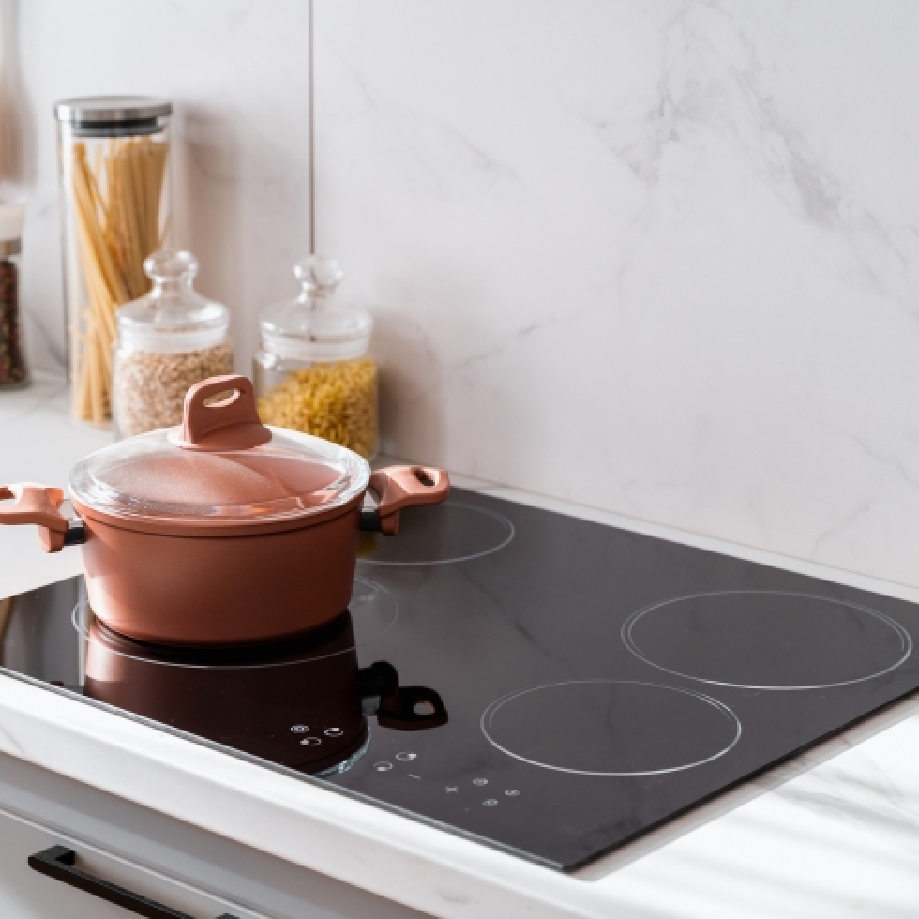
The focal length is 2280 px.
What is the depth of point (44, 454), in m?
1.959
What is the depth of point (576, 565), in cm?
170.6
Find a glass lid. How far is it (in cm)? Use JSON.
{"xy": [220, 467], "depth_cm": 153.0}
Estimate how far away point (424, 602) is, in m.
1.632
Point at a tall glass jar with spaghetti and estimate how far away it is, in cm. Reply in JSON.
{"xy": [107, 227], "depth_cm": 201.8}
